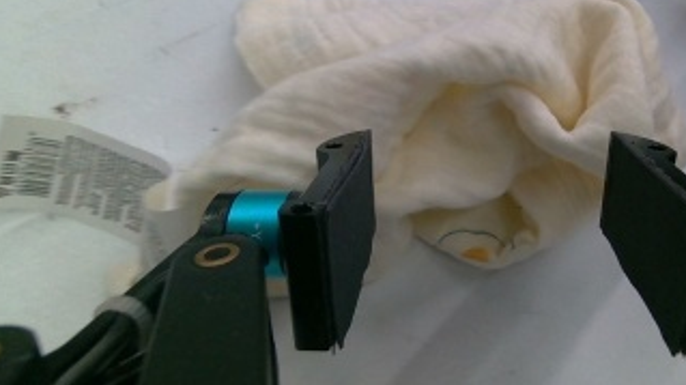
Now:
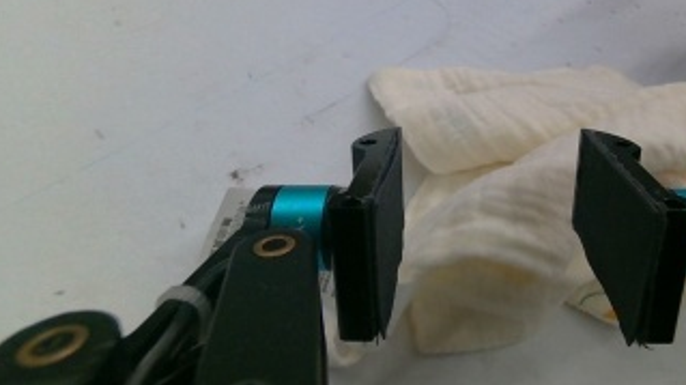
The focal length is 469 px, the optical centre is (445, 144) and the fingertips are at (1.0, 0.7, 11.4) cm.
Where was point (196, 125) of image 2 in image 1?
[24, 56]
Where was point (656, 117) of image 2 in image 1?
[497, 20]
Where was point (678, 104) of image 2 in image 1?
[533, 8]
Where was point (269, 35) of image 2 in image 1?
out of view
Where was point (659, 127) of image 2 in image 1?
[496, 30]
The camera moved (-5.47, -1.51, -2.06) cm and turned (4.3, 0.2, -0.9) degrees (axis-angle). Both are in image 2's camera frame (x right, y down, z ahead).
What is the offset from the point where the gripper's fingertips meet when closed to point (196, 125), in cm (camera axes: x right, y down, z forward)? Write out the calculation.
Same point in image 1: (24, 56)
Lens distortion: small
Without the rotation = (24, 56) rotated by (-4.3, -0.2, 0.9) degrees = (27, 85)
Disparity in x = 27 − 196 = -169 px
Pixels from centre = 27 − 445 = -418 px
Depth = (focal length × move right − pixels from centre × move ahead) ÷ disparity = (469 × (-5.47) − (-418) × (-2.06)) ÷ (-169) = (-2565.43 − 861.08) ÷ (-169) = -3426.51 ÷ (-169) = 20.3 cm
Right of the camera = (x − centre x) × depth ÷ focal length = (196 − 445) × 20.3 ÷ 469 = -10.8 cm
Down from the camera = (y − centre y) × depth ÷ focal length = (125 − 144) × 20.3 ÷ 469 = -0.8 cm
Offset = (right, down, depth) − fingertips = (-10.8, -0.8, 20.3) − (1.0, 0.7, 11.4) = (-11.8, -1.5, 8.9) cm
Would the fingertips close on that exact spot? no
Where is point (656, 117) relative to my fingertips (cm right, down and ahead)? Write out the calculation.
Same point in image 1: (497, 20)
Lens distortion: small
Without the rotation = (497, 20) rotated by (-4.3, -0.2, 0.9) degrees = (496, 58)
Disparity in x = 496 − 656 = -160 px
Pixels from centre = 496 − 445 = 51 px
Depth = (focal length × move right − pixels from centre × move ahead) ÷ disparity = (469 × (-5.47) − 51 × (-2.06)) ÷ (-160) = (-2565.43 − (-105.06)) ÷ (-160) = -2460.37 ÷ (-160) = 15.4 cm
Right of the camera = (x − centre x) × depth ÷ focal length = (656 − 445) × 15.4 ÷ 469 = 6.9 cm
Down from the camera = (y − centre y) × depth ÷ focal length = (117 − 144) × 15.4 ÷ 469 = -0.9 cm
Offset = (right, down, depth) − fingertips = (6.9, -0.9, 15.4) − (1.0, 0.7, 11.4) = (5.9, -1.6, 4.0) cm
Would the fingertips close on that exact spot? no
